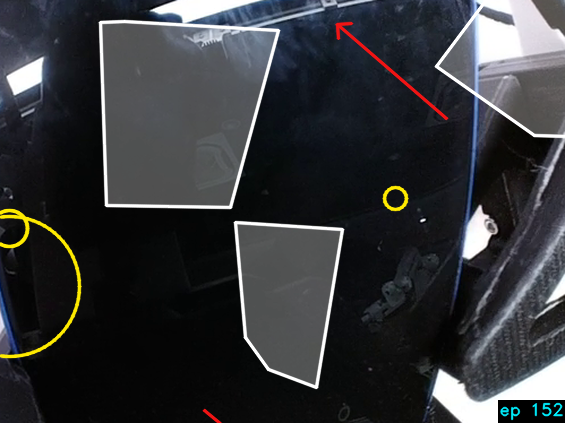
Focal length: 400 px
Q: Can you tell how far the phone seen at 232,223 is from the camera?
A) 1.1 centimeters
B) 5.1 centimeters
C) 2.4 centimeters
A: B)
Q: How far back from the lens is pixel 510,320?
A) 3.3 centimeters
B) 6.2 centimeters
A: B)
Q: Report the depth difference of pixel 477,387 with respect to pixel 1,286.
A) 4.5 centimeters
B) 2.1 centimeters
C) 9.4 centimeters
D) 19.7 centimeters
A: B)
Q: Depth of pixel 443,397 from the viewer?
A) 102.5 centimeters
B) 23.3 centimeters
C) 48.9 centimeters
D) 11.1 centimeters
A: B)
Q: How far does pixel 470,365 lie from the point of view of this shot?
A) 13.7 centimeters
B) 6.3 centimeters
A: B)
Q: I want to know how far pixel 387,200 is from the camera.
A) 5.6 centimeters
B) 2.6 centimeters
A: A)
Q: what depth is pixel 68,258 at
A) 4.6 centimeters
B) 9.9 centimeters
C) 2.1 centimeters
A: A)
